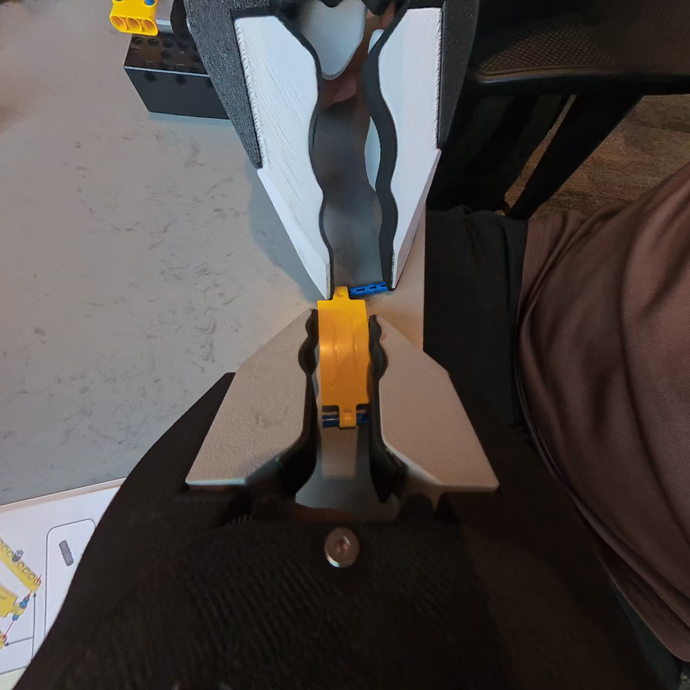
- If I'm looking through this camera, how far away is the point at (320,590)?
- Approximately 4.5 centimeters.
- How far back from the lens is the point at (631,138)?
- Around 107.1 centimeters.
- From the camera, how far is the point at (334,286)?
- Its depth is about 15.2 centimeters.
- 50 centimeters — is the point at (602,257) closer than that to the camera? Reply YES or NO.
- YES.
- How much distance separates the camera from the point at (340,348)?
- 13.7 centimeters.
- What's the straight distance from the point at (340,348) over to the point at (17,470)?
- 15.1 centimeters or so.
